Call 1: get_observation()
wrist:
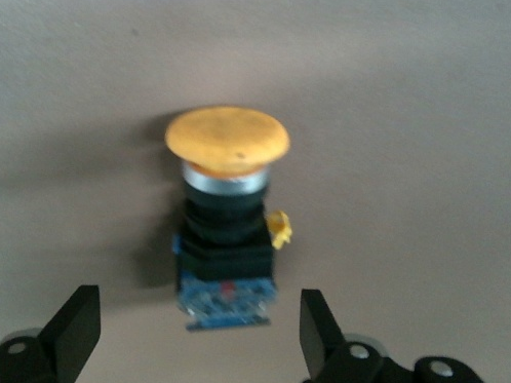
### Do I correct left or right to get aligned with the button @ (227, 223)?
right

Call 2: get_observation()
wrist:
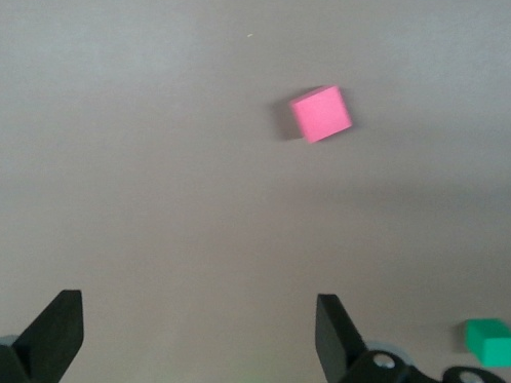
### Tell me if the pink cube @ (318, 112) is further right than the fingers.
yes

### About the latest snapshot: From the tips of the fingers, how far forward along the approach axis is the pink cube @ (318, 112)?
about 38.3 centimeters

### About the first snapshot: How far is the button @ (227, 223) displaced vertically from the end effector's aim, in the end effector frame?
up by 4.7 centimeters

